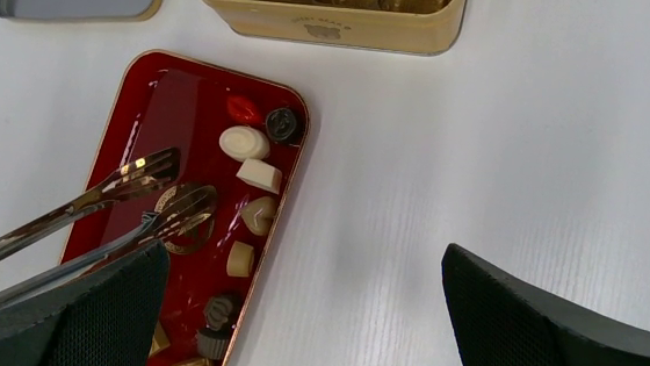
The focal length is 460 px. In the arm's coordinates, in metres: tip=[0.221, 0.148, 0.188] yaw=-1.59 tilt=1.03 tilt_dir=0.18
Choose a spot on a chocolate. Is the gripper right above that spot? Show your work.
Chocolate: pixel (284, 129)
Going straight down, the gripper lands at: (385, 255)
Error right in the image ≈ -0.068 m
Error up in the image ≈ 0.089 m
Image right, in the arm's axes = (cos(yaw), sin(yaw)) = (cos(-1.59), sin(-1.59)) = (-0.019, -1.000)
Image up, in the arm's axes = (-sin(yaw), cos(yaw)) = (1.000, -0.019)
Move = error right * image right + error up * image up = -0.068 * (-0.019, -1.000) + 0.089 * (1.000, -0.019) = (0.090, 0.066) m
Goal = tip + move = (0.221, 0.148) + (0.090, 0.066) = (0.311, 0.214) m
Distance to move = sqrt(0.090^2 + 0.066^2) = 0.112 m
Lined up (within 0.02 m)? 0.112 >= 0.02, so no
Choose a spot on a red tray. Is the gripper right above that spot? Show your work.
Red tray: pixel (172, 100)
Going straight down, the gripper lands at: (385, 255)
Error right in the image ≈ -0.171 m
Error up in the image ≈ 0.124 m
Image right, in the arm's axes = (cos(yaw), sin(yaw)) = (cos(-1.59), sin(-1.59)) = (-0.019, -1.000)
Image up, in the arm's axes = (-sin(yaw), cos(yaw)) = (1.000, -0.019)
Move = error right * image right + error up * image up = -0.171 * (-0.019, -1.000) + 0.124 * (1.000, -0.019) = (0.127, 0.169) m
Goal = tip + move = (0.221, 0.148) + (0.127, 0.169) = (0.348, 0.317) m
Distance to move = sqrt(0.127^2 + 0.169^2) = 0.211 m
Lined up (within 0.02 m)? 0.211 >= 0.02, so no
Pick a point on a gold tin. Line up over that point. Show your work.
Gold tin: pixel (406, 31)
Going straight down, the gripper lands at: (385, 255)
Error right in the image ≈ 0.021 m
Error up in the image ≈ 0.139 m
Image right, in the arm's axes = (cos(yaw), sin(yaw)) = (cos(-1.59), sin(-1.59)) = (-0.019, -1.000)
Image up, in the arm's axes = (-sin(yaw), cos(yaw)) = (1.000, -0.019)
Move = error right * image right + error up * image up = 0.021 * (-0.019, -1.000) + 0.139 * (1.000, -0.019) = (0.139, -0.024) m
Goal = tip + move = (0.221, 0.148) + (0.139, -0.024) = (0.360, 0.124) m
Distance to move = sqrt(0.139^2 + (-0.024)^2) = 0.141 m
Lined up before moving (within 0.02 m)? 0.141 >= 0.02, so no
